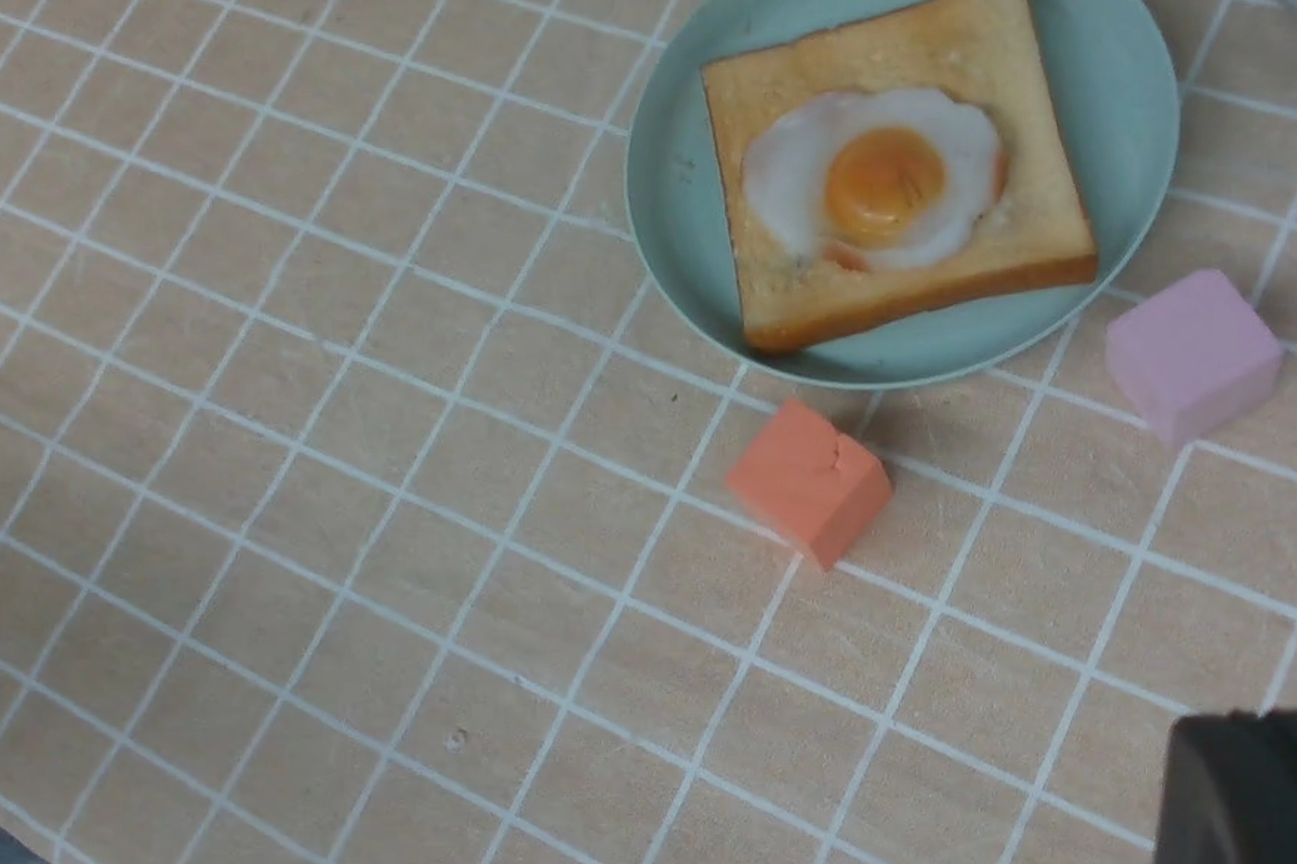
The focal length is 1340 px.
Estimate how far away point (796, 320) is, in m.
0.442
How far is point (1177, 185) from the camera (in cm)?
44.6
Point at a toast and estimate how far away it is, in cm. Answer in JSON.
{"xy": [1035, 231], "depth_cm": 42.9}
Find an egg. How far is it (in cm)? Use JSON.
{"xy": [879, 181], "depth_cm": 43.8}
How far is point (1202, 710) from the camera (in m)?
0.391
